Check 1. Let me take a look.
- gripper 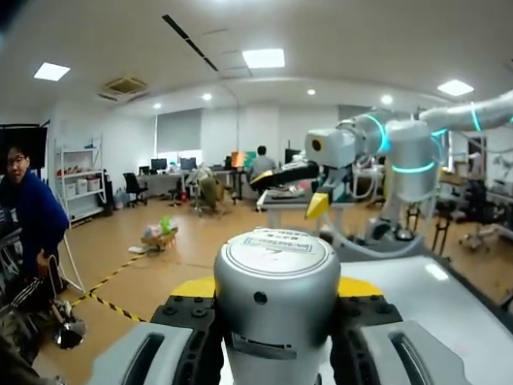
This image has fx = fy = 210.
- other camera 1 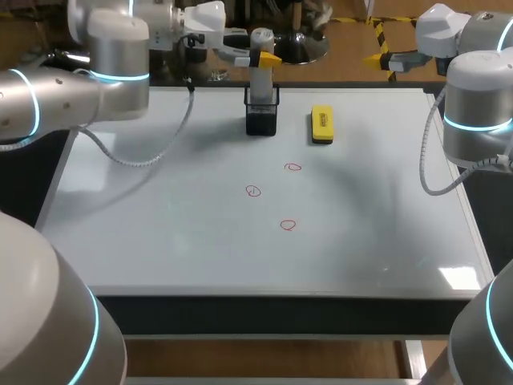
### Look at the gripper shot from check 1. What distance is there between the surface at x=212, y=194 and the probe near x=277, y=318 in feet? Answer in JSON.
{"estimate_ft": 12.0}

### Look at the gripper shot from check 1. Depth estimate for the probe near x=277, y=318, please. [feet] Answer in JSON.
{"estimate_ft": 0.2}

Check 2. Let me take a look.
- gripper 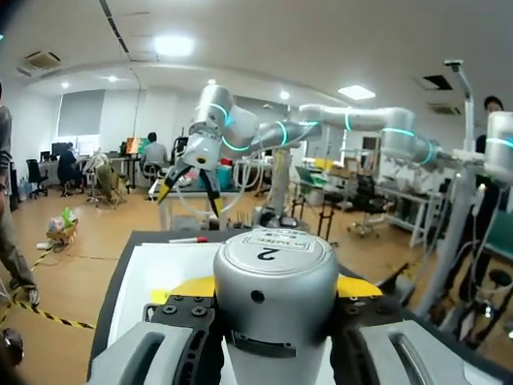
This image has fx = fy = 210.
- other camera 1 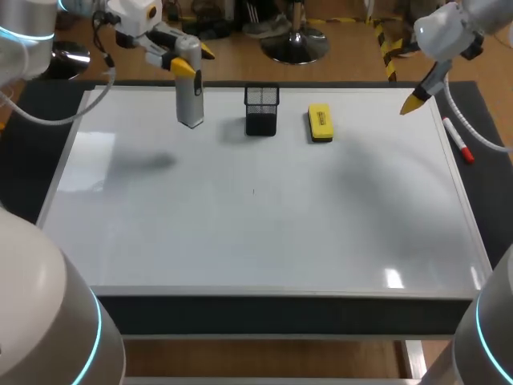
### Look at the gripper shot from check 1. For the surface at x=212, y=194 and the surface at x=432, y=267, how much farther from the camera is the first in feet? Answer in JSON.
{"estimate_ft": 10.6}

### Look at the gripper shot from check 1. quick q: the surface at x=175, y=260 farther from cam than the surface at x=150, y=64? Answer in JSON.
{"estimate": false}

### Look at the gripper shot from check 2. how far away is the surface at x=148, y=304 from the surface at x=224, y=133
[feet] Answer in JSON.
{"estimate_ft": 1.6}

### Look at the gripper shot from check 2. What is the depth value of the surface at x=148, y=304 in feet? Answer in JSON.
{"estimate_ft": 0.8}

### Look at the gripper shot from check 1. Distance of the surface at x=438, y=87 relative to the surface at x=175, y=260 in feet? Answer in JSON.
{"estimate_ft": 17.4}

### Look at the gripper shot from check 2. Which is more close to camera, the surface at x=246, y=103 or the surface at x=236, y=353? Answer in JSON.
{"estimate": "surface at x=236, y=353"}

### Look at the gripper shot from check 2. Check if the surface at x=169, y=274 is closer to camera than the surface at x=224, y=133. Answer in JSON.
{"estimate": true}

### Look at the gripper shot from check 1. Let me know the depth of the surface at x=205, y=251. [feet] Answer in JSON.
{"estimate_ft": 7.6}

